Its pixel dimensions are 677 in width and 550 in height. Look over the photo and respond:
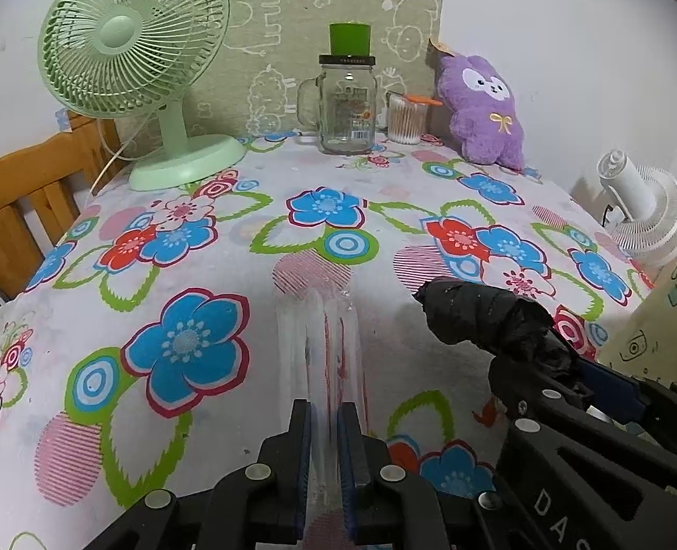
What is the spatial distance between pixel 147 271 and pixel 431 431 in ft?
0.76

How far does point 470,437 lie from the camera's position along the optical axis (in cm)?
13.6

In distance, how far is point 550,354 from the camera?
0.11 m

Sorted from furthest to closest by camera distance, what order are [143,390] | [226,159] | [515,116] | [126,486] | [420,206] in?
[515,116] → [226,159] → [420,206] → [143,390] → [126,486]

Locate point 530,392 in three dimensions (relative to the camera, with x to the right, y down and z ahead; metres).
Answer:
(0.068, 0.038, 0.093)

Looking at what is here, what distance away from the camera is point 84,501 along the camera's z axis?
3.65 inches

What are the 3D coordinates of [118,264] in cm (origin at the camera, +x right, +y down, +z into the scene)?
(-19.2, -1.7, 23.7)

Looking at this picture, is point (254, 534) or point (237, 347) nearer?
point (254, 534)

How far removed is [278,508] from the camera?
61mm

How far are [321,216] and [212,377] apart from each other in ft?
0.58

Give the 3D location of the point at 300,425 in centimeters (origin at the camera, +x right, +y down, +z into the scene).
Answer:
(-1.2, 4.8, 9.5)

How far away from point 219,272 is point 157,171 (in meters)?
0.24

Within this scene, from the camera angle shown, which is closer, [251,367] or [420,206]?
[251,367]

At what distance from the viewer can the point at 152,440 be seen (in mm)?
127

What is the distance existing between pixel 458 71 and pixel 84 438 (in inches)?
24.43

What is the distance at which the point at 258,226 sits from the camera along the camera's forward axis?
0.901 ft

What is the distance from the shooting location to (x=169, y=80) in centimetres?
26.2

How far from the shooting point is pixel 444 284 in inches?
5.95

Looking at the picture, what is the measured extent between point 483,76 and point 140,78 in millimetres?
484

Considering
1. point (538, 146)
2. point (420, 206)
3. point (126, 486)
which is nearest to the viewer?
point (126, 486)

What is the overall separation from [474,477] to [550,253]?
0.24 metres

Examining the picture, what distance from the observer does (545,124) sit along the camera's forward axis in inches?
21.83
